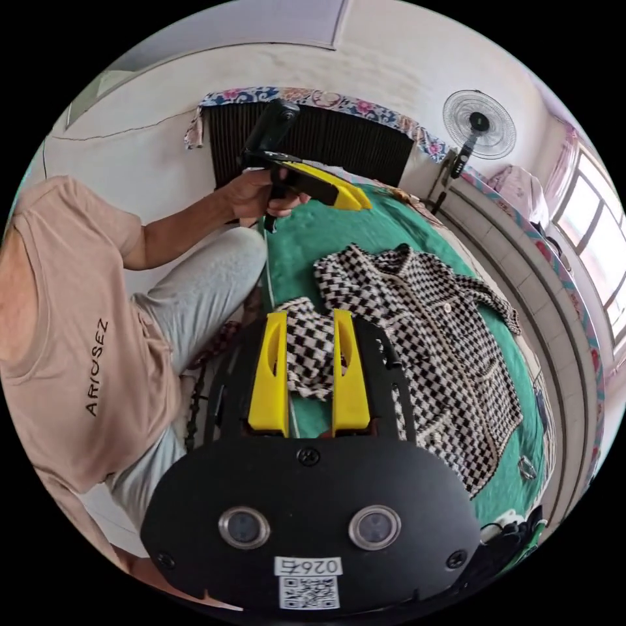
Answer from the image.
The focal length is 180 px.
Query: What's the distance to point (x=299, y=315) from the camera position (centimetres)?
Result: Its depth is about 29.6 centimetres.
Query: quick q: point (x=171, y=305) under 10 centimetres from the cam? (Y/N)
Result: N
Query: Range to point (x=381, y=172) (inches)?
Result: Point (x=381, y=172) sits about 39.2 inches away.
